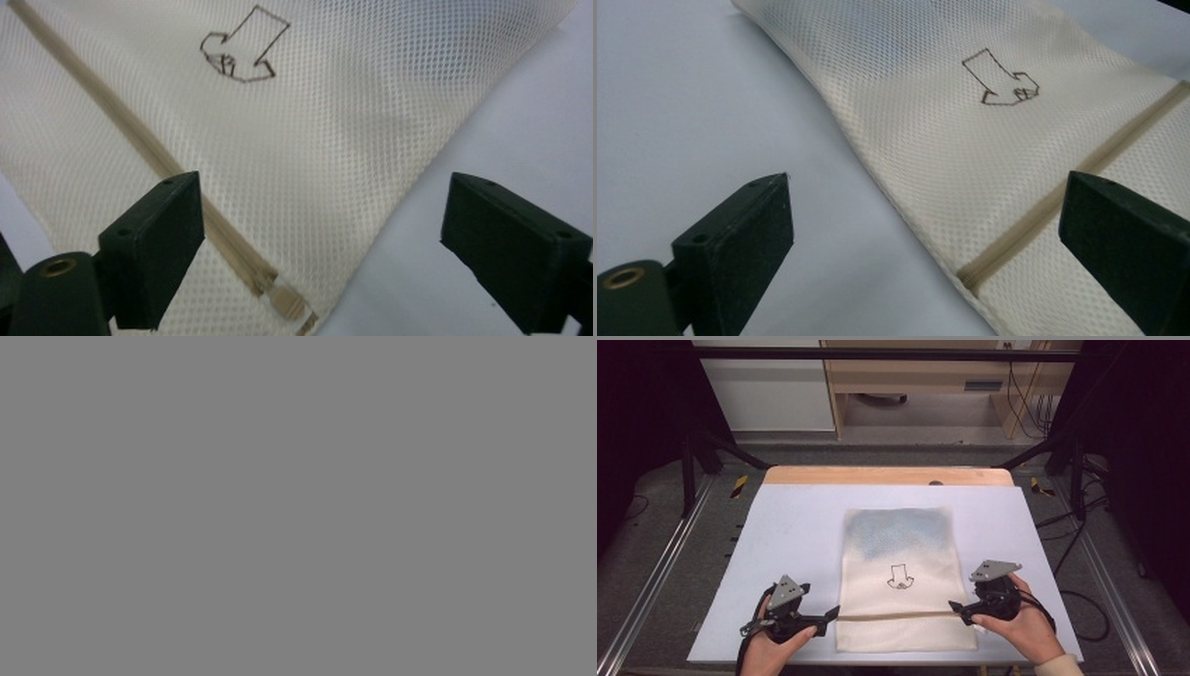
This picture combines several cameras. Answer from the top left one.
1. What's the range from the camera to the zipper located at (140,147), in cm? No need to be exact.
18 centimeters.
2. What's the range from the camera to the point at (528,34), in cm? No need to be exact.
21 centimeters.
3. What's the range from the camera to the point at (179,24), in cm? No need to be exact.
22 centimeters.
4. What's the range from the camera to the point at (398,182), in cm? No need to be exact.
17 centimeters.
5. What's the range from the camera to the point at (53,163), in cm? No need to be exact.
17 centimeters.
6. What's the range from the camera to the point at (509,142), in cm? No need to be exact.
20 centimeters.
